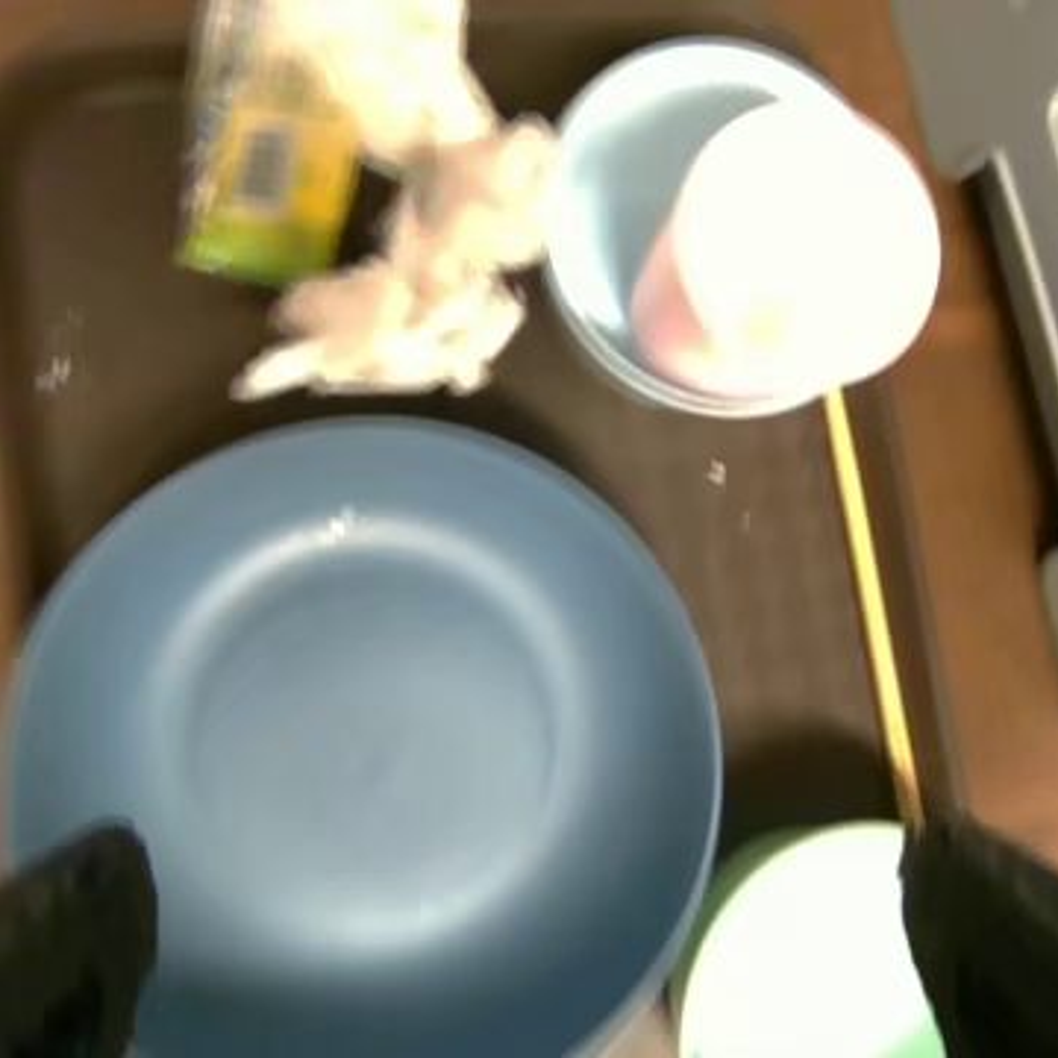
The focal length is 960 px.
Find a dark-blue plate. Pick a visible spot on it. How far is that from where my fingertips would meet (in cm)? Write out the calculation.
Where the fingertips would meet: pixel (511, 869), depth ~ 9.5 cm
Dark-blue plate: pixel (368, 680), depth ~ 31.6 cm
Ahead = object depth - fingertip depth = 31.6 - 9.5 = 22.1 cm
Right of the fingertips ~ -4.9 cm
Down from the fingertips ~ 1.5 cm
Straight-line distance = sqrt(ahead**2 + right**2 + down**2) = sqrt(22.1**2 + (-4.9)**2 + 1.5**2) = 22.7 cm
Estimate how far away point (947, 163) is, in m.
0.36
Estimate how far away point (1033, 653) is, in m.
0.35
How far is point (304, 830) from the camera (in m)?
0.31
